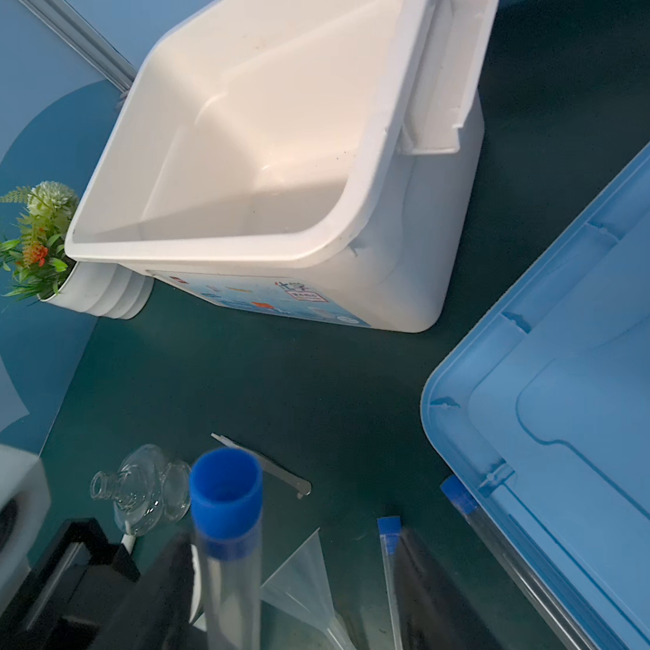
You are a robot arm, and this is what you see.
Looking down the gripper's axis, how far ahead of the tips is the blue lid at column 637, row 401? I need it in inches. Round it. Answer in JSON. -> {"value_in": 4}
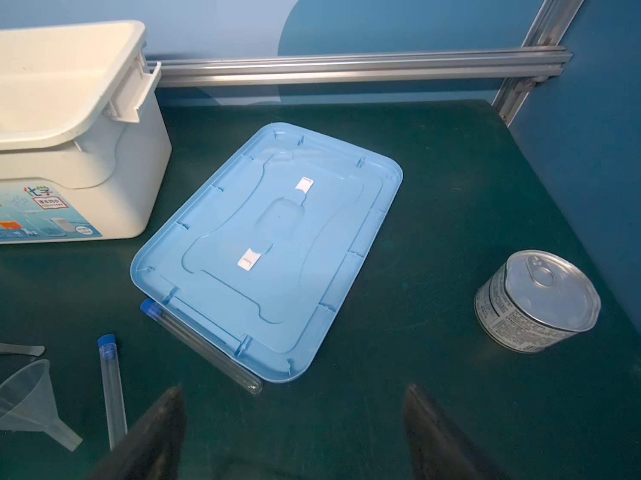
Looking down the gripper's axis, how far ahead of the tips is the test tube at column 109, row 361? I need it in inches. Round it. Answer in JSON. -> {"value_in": 6}
